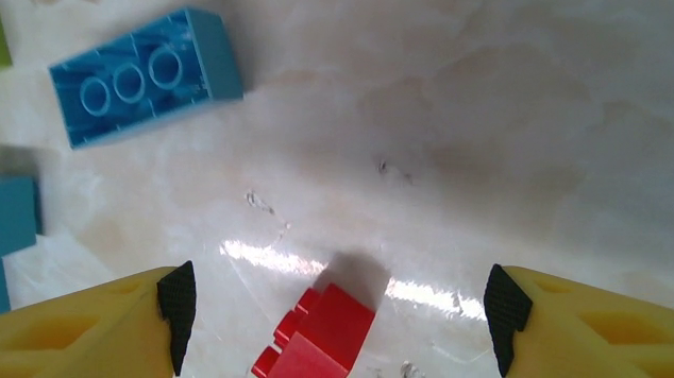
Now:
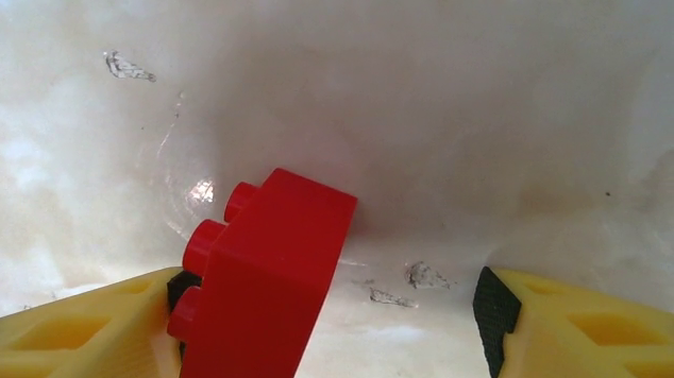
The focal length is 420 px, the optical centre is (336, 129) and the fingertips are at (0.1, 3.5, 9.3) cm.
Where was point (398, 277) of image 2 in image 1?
[397, 371]
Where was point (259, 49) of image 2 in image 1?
[340, 211]
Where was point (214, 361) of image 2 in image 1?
out of view
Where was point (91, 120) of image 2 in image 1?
[227, 225]
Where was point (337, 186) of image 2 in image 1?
[364, 302]
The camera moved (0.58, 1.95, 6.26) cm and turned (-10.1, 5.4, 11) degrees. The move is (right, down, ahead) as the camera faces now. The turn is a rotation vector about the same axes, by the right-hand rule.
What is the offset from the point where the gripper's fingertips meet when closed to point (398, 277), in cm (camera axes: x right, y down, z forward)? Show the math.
In image 1: (397, 371)
Lens distortion: small, but there's too little parallax to triangulate reliably
Depth ≈ 9.3 cm
Right of the camera = (x - centre x) * depth / focal length = (398 - 336) * 9.3 / 420 = 1.4 cm
Down from the camera = (y - centre y) * depth / focal length = (277 - 129) * 9.3 / 420 = 3.3 cm
From the fingertips = (right, down, depth) - fingertips = (1.4, 3.3, 9.3) - (0.1, 3.5, 9.3) = (1.3, -0.2, 0.0) cm
Between the fingers? yes
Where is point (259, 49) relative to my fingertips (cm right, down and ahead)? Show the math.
In image 1: (340, 211)
Lens distortion: small
Without the rotation = (340, 211) rotated by (10.1, -5.4, -11) degrees = (309, 138)
Disparity in y = 138 - 49 = 89 px
Pixels from centre = 138 - 129 = 9 px
Depth = (focal length * move down - pixels from centre * move ahead) / disparity = (420 * 1.95 - 9 * 6.26) / 89 = (819 - 56.34) / 89 = 762.66 / 89 = 8.6 cm
Right of the camera = (x - centre x) * depth / focal length = (259 - 336) * 8.6 / 420 = -1.6 cm
Down from the camera = (y - centre y) * depth / focal length = (49 - 129) * 8.6 / 420 = -1.6 cm
From the fingertips = (right, down, depth) - fingertips = (-1.6, -1.6, 8.6) - (0.1, 3.5, 9.3) = (-1.7, -5.1, -0.7) cm
Between the fingers? no
